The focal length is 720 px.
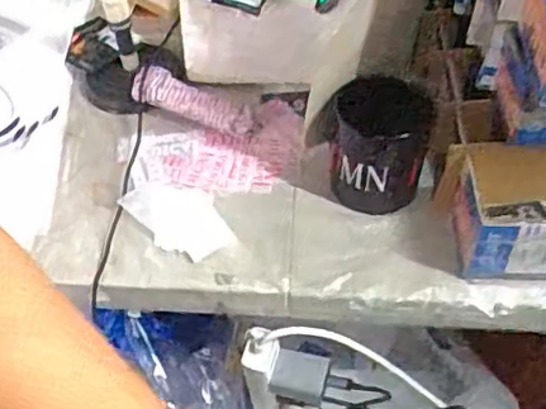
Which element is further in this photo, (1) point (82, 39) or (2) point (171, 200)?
(1) point (82, 39)

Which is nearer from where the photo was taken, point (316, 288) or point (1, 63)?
point (316, 288)

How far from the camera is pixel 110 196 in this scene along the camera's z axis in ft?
2.263

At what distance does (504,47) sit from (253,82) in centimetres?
27.6

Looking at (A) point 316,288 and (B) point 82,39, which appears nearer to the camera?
(A) point 316,288

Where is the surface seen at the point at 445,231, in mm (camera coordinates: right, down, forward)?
(147, 23, 631)

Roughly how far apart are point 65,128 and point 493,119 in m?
0.429

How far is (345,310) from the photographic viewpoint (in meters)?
0.616

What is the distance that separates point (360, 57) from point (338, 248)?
19.2 centimetres

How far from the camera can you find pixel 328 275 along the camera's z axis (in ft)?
2.028

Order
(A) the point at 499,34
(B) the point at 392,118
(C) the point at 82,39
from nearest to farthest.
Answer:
(A) the point at 499,34, (B) the point at 392,118, (C) the point at 82,39

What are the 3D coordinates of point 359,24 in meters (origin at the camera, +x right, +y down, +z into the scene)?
(0.077, -0.164, 0.667)

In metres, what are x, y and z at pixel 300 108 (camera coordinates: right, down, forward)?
(0.028, -0.100, 0.755)

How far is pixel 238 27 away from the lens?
709 mm

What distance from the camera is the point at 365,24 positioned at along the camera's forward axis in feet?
2.178

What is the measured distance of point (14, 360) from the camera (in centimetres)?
27.9

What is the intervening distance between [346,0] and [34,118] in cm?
35.6

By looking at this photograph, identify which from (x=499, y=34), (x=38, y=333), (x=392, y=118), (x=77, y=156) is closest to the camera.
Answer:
(x=38, y=333)

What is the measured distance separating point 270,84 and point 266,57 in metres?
0.041

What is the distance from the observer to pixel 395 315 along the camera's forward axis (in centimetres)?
61.4

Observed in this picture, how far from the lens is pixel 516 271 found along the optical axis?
1.959 feet

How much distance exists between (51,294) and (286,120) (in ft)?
1.485

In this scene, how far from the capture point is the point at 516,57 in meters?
0.589
